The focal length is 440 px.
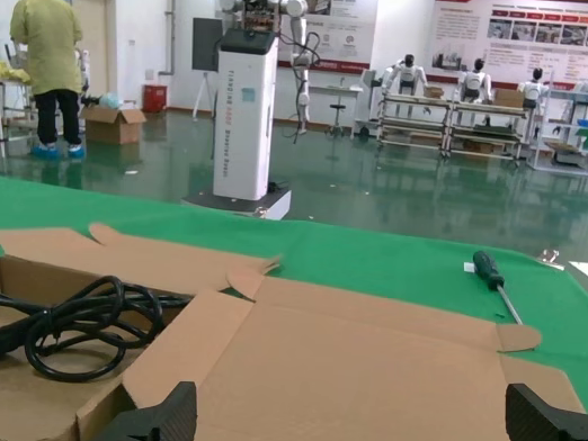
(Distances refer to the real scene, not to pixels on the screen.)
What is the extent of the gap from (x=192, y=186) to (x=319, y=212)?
1.15 metres

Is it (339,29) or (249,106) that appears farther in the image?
(339,29)

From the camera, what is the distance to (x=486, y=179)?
15.966 feet

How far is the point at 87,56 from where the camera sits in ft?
18.65

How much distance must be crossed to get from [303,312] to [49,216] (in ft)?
1.70

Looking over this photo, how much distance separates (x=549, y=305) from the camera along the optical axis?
591mm

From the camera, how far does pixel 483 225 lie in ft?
11.12

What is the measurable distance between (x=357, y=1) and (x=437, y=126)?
2.10 metres

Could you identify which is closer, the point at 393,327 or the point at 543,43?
the point at 393,327

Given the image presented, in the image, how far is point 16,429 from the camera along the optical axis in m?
0.34

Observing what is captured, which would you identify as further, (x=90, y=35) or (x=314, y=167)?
(x=90, y=35)

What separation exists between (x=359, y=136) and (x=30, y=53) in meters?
4.13

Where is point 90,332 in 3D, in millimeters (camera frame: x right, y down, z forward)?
(-179, 99, 400)

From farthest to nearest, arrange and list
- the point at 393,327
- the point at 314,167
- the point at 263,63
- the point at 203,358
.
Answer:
the point at 314,167 > the point at 263,63 > the point at 393,327 > the point at 203,358

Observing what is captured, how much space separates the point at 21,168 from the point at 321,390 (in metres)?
4.33

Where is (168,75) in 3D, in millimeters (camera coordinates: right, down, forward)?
(-1982, -2295, 7031)

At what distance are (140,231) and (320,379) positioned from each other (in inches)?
18.95

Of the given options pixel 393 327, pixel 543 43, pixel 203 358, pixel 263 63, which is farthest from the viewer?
pixel 543 43

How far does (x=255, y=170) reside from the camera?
2541 millimetres

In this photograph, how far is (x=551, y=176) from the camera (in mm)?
5226

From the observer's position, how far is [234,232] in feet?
2.53

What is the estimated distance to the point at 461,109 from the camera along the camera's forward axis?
5.71 m

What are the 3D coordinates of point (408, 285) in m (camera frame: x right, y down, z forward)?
(0.163, 0.092, 0.625)
